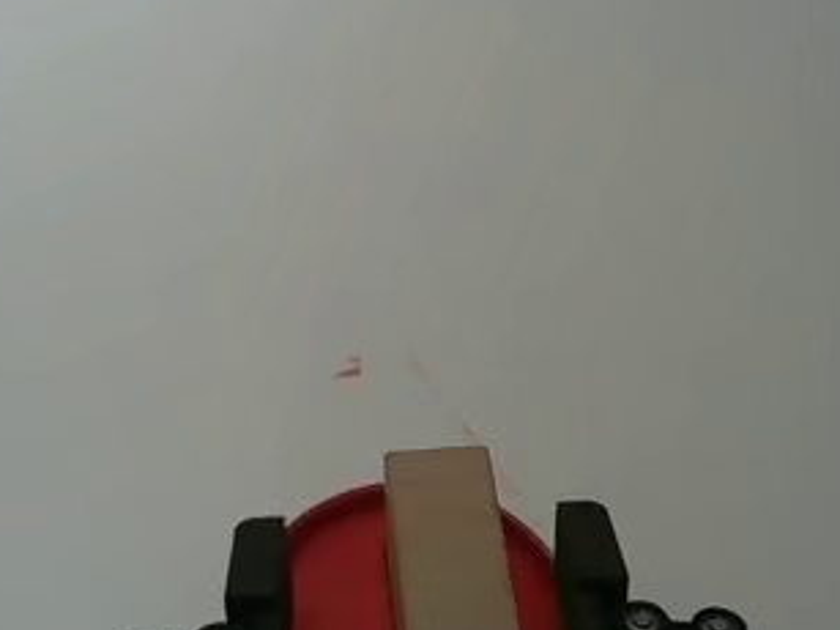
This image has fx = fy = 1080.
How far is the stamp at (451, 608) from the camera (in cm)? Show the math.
Actual size: about 1.7 cm
Endpoints: (397, 615), (514, 602)
Apparent size = sqrt((514 - 397)^2 + (615 - 602)^2) = 118 px
Depth = focal length * actual size / apparent size = 1080 * 1.7 / 118 = 15.6 cm
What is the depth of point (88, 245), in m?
0.27
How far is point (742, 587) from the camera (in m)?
0.22
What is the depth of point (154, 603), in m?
0.21
